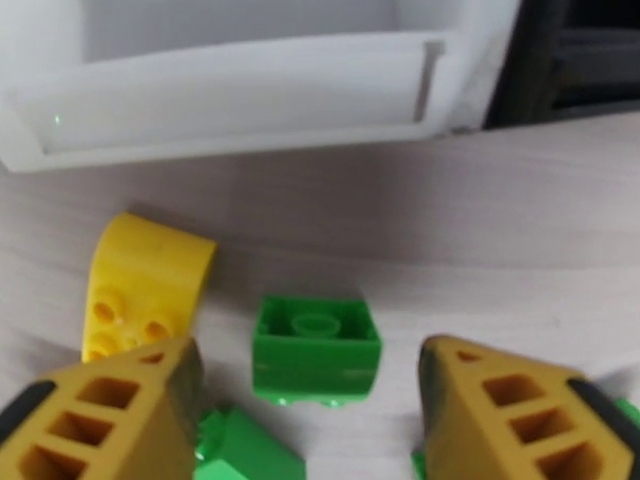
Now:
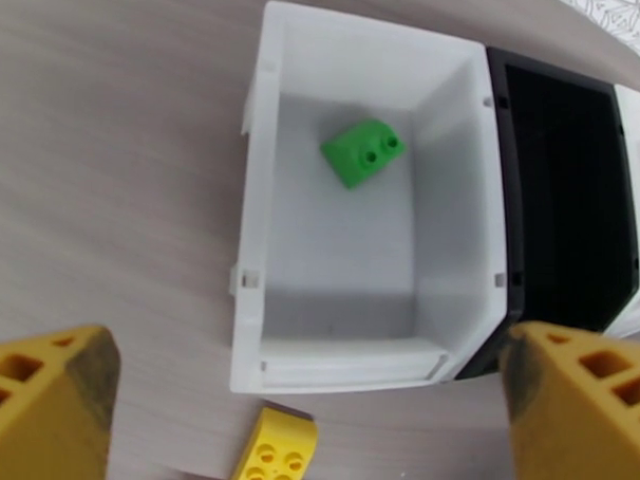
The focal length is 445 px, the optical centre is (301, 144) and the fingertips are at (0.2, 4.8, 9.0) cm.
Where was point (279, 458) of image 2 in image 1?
[135, 314]
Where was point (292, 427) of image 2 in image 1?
[157, 249]
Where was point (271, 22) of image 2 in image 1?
out of view
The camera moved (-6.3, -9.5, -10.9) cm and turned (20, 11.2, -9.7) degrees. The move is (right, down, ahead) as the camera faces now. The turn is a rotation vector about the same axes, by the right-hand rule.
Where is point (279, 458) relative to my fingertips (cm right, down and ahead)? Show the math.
Match in image 1: (135, 314)
Lens distortion: small
Corrected for the turn = (135, 314) rotated by (-20, -11.2, 9.7) degrees = (-85, 513)
Shift in x = -85 - 279 = -364 px
Pixels from centre = -85 - 301 = -386 px
Depth = (focal length * move right - pixels from centre * move ahead) / shift = (445 * (-6.3) - (-386) * (-10.9)) / (-364) = (-2803.5 - 4207.4) / (-364) = -7010.9 / (-364) = 19.3 cm
Right of the camera ≈ -1.2 cm
Down from the camera ≈ 17.1 cm
Offset = (right, down, depth) - fingertips = (-1.2, 17.1, 19.3) - (0.2, 4.8, 9.0) = (-1.4, 12.3, 10.3) cm
Between the fingers? no
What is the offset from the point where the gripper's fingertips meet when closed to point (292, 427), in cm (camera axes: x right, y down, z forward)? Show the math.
Match in image 1: (157, 249)
Lens distortion: small
Corrected for the turn = (157, 249) rotated by (-20, -11.2, 9.7) degrees = (-17, 414)
Shift in x = -17 - 292 = -309 px
Pixels from centre = -17 - 301 = -318 px
Depth = (focal length * move right - pixels from centre * move ahead) / shift = (445 * (-6.3) - (-318) * (-10.9)) / (-309) = (-2803.5 - 3466.2) / (-309) = -6269.7 / (-309) = 20.3 cm
Right of the camera ≈ -0.5 cm
Down from the camera ≈ 15.4 cm
Offset = (right, down, depth) - fingertips = (-0.5, 15.4, 20.3) - (0.2, 4.8, 9.0) = (-0.7, 10.6, 11.3) cm
Between the fingers? no
